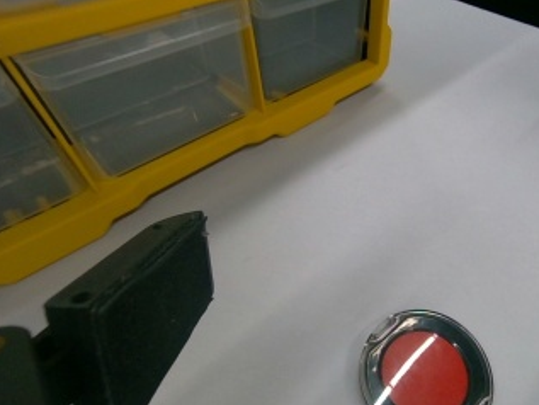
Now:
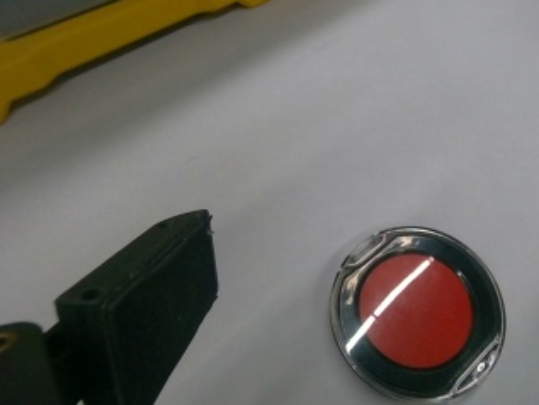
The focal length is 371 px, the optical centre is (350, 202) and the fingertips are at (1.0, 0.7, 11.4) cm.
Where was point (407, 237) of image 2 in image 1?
[414, 318]
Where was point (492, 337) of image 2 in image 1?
[483, 396]
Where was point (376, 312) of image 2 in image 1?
[395, 377]
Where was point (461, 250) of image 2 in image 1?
[457, 328]
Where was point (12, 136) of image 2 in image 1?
[109, 243]
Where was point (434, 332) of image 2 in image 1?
[440, 393]
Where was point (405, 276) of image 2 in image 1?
[415, 349]
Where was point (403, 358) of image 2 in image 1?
out of view
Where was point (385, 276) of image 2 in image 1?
[400, 349]
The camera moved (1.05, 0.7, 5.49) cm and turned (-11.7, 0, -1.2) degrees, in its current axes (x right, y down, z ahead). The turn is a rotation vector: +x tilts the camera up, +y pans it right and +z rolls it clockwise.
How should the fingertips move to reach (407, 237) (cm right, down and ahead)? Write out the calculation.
In image 1: (414, 318)
Lens distortion: small
With the camera's turn undone = (414, 318) rotated by (11.7, 0, 1.2) degrees = (410, 240)
Parallax in x = 410 − 407 = 3 px, too small to triangulate
Depth by eye ≈ 14.6 cm
Right of the camera = (x − centre x) × depth ÷ focal length = (407 − 350) × 14.6 ÷ 371 = 2.2 cm
Down from the camera = (y − centre y) × depth ÷ focal length = (237 − 202) × 14.6 ÷ 371 = 1.4 cm
From the fingertips = (right, down, depth) − fingertips = (2.2, 1.4, 14.6) − (1.0, 0.7, 11.4) = (1.2, 0.7, 3.2) cm
Between the fingers? no
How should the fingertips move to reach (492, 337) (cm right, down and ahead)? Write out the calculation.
In image 1: (483, 396)
Lens distortion: small
With the camera's turn undone = (483, 396) rotated by (11.7, 0, 1.2) degrees = (469, 310)
Parallax in y = 310 − 337 = -27 px
Pixels from centre = 310 − 202 = 108 px
Depth = (focal length × move down − pixels from centre × move ahead) ÷ parallax = (371 × 0.7 − 108 × 5.49) ÷ (-27) = (259.7 − 592.92) ÷ (-27) = -333.22 ÷ (-27) = 12.3 cm
Right of the camera = (x − centre x) × depth ÷ focal length = (492 − 350) × 12.3 ÷ 371 = 4.7 cm
Down from the camera = (y − centre y) × depth ÷ focal length = (337 − 202) × 12.3 ÷ 371 = 4.5 cm
From the fingertips = (right, down, depth) − fingertips = (4.7, 4.5, 12.3) − (1.0, 0.7, 11.4) = (3.7, 3.8, 0.9) cm
Between the fingers? no
